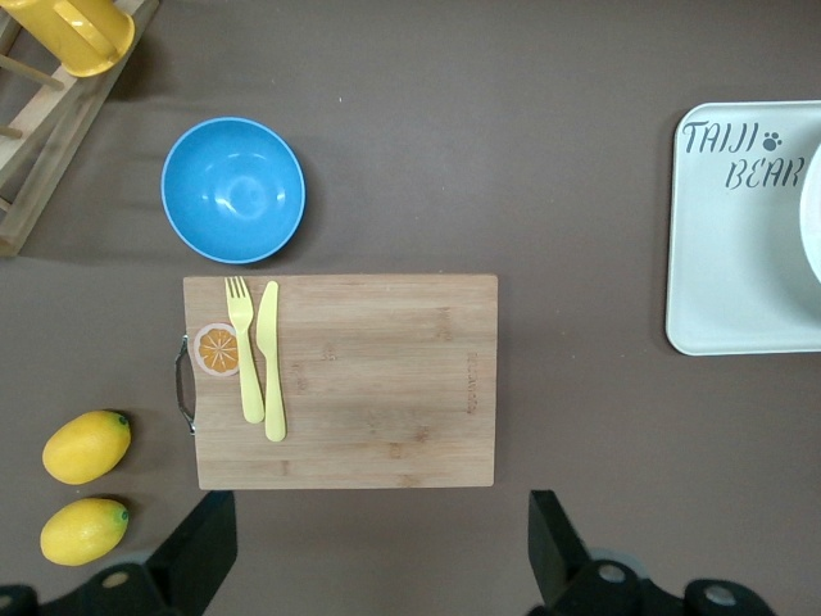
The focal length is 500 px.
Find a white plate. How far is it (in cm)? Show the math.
Location: (742, 285)
Edge pixels: (744, 103), (744, 352)
Span in the image = 352 − 103 = 249 px
Physical span ≈ 26.5 cm
Depth = focal length × physical span / span in the image = 500 × 26.5 / 249 = 53.2 cm
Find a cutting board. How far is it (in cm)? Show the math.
Location: (389, 356)
Edge pixels: (194, 381), (495, 381)
Span in the image = 495 − 194 = 301 px
Physical span ≈ 32.4 cm
Depth = focal length × physical span / span in the image = 500 × 32.4 / 301 = 53.8 cm
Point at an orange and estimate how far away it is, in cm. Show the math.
Location: (214, 343)
Edge pixels: (215, 324), (215, 375)
Span in the image = 375 − 324 = 51 px
Physical span ≈ 5.5 cm
Depth = focal length × physical span / span in the image = 500 × 5.5 / 51 = 53.9 cm
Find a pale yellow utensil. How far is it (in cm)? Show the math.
Location: (240, 308)
Edge pixels: (236, 278), (257, 422)
Span in the image = √((257 − 236)² + (422 − 278)²) = 146 px
Physical span ≈ 15.6 cm
Depth = focal length × physical span / span in the image = 500 × 15.6 / 146 = 53.4 cm
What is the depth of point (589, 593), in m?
0.10
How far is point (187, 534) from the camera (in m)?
0.12
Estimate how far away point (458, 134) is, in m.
0.51
